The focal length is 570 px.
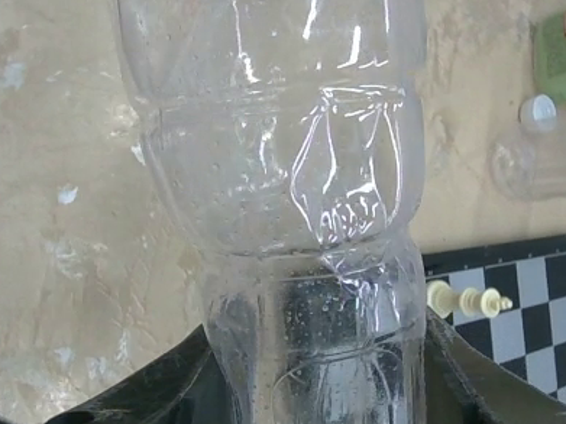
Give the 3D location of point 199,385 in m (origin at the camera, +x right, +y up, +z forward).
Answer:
(-0.013, -0.028, 0.090)

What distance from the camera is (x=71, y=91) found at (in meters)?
0.29

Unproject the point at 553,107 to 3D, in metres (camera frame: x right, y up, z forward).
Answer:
(0.227, 0.088, 0.464)

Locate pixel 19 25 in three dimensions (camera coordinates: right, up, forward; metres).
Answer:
(-0.123, 0.088, 0.284)

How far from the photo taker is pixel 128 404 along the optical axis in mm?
83

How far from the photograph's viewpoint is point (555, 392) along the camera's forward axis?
16.71 inches

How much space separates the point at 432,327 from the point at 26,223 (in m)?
0.22

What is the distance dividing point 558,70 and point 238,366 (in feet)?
1.43

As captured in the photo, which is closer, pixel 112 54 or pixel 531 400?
pixel 531 400

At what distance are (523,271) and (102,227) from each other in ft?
0.99

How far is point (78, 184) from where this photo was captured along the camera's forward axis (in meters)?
0.29

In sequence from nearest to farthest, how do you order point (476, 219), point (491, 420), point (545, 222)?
point (491, 420), point (476, 219), point (545, 222)

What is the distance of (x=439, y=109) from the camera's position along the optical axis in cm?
41.6

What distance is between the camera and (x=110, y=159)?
299mm

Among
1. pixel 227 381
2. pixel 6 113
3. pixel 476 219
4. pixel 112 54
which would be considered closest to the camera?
pixel 227 381

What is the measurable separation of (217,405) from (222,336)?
0.058 ft

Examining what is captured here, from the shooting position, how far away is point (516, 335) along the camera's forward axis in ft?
1.34

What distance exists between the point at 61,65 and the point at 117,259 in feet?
0.32

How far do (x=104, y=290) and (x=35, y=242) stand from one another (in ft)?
0.13

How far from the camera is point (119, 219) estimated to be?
0.30 meters

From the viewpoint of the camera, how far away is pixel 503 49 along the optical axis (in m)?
0.46

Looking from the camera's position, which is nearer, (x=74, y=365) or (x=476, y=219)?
(x=74, y=365)

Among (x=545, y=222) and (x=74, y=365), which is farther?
(x=545, y=222)
